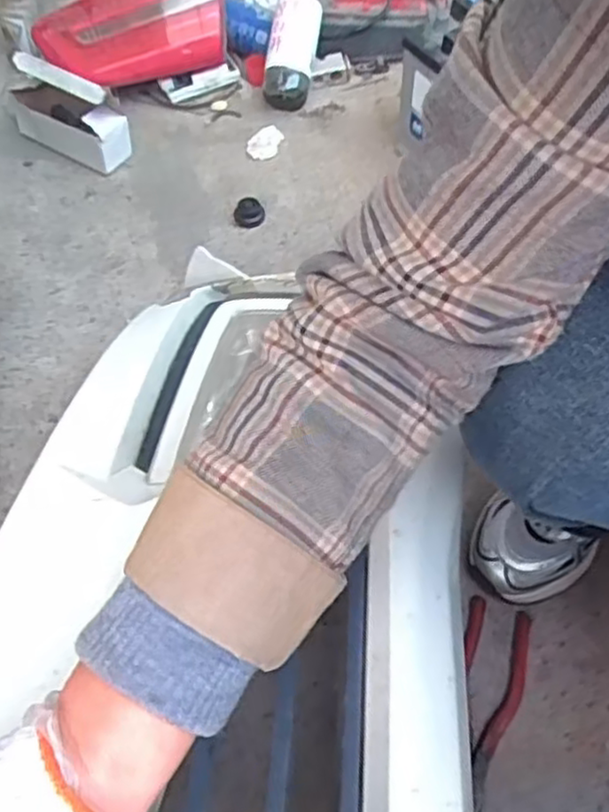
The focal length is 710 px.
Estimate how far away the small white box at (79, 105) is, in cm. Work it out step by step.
Edge pixels: (10, 89), (133, 150)
Real size ≈ 18.0 cm
Apparent size = √((133 − 10)² + (150 − 89)²) = 137 px
Distance = focal length × real size / apparent size = 710 × 18.0 / 137 = 93.3 cm
